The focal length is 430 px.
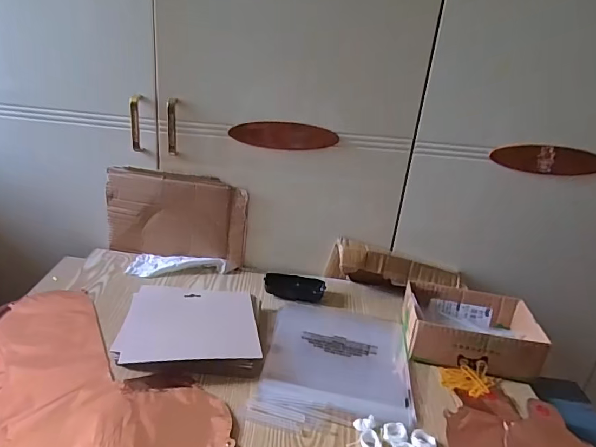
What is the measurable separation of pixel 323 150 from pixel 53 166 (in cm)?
75.7

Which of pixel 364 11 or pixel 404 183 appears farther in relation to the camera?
pixel 404 183

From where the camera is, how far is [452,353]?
2.170 feet

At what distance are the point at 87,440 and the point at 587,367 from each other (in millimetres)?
945

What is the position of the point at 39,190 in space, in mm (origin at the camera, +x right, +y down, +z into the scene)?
(-684, -87, 1081)

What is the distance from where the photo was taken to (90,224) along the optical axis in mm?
1191

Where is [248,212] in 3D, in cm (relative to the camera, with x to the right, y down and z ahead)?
(-9.9, -2.1, 84.6)

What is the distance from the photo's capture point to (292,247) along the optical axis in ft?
2.842

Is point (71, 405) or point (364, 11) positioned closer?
point (71, 405)

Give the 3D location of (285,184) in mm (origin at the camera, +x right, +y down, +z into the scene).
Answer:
(-25, -74, 826)

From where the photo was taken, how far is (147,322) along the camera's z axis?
640 mm

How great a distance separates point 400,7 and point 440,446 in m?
0.645

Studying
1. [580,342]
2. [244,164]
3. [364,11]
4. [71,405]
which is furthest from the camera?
[580,342]

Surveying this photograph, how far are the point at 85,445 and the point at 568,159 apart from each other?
0.862m

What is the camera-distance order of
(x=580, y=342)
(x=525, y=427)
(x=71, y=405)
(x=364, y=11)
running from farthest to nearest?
(x=580, y=342) > (x=364, y=11) > (x=525, y=427) > (x=71, y=405)

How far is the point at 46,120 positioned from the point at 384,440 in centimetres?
106.0

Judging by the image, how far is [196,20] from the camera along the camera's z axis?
71.5cm

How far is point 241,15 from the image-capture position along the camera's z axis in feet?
2.355

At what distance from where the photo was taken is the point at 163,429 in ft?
1.637

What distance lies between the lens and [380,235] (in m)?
0.867

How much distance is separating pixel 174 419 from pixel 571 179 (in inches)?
32.64

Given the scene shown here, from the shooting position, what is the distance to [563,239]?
2.996 ft

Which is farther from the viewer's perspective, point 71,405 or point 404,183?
point 404,183
